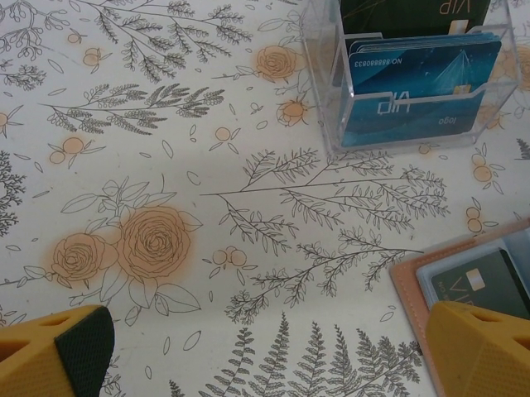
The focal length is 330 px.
Does the end effector have to travel left to line up with the card holder at (451, 119)? Answer yes or no.
No.
Does the end effector have to travel left to line up with the blue card at (448, 68)? Answer yes or no.
No.
How much farther forward along the gripper's pointing direction is the blue card at (448, 68) than the fingertips, in cm? Round it.
13 cm forward.
How far forward of the tool tip is the card holder at (451, 119), along the tool axis, in cm? Round it.
The card holder at (451, 119): 13 cm.
